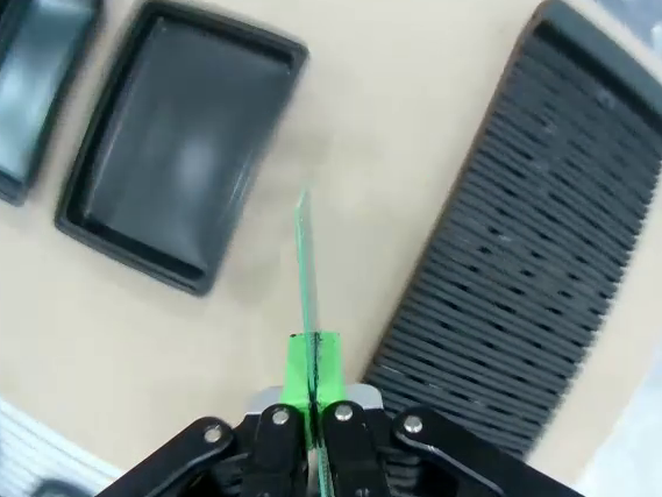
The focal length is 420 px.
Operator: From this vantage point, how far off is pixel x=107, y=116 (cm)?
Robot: 28.0cm.
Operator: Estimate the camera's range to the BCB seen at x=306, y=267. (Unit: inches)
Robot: 12.5in.
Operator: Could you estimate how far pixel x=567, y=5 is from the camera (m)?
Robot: 0.255m.
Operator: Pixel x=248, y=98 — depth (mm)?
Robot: 295mm.
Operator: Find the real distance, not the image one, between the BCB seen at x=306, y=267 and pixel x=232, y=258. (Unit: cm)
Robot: 5.7cm.
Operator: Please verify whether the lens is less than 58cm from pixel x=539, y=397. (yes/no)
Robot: Yes.
